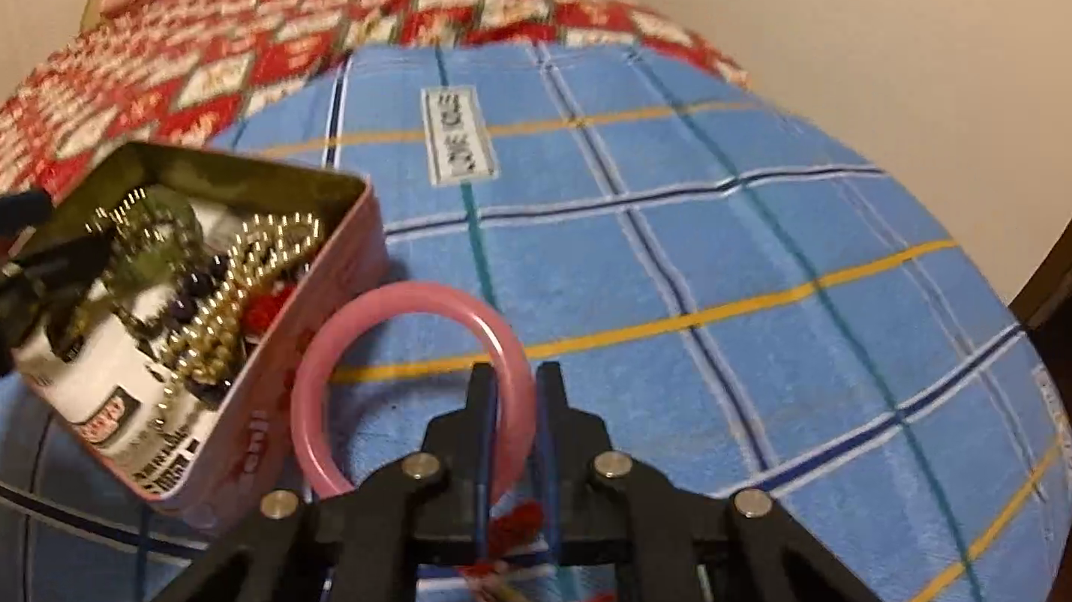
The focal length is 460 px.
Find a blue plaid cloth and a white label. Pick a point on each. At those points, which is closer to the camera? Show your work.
Blue plaid cloth: pixel (749, 274), depth ~ 19.7 cm
White label: pixel (456, 135), depth ~ 27.4 cm
Comparison: 19.7 < 27.4
Closer to the camera: blue plaid cloth
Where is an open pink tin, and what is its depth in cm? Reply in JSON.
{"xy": [328, 303], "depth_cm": 15.4}
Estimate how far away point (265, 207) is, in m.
0.218
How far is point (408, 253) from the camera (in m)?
0.212
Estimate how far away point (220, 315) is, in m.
0.162
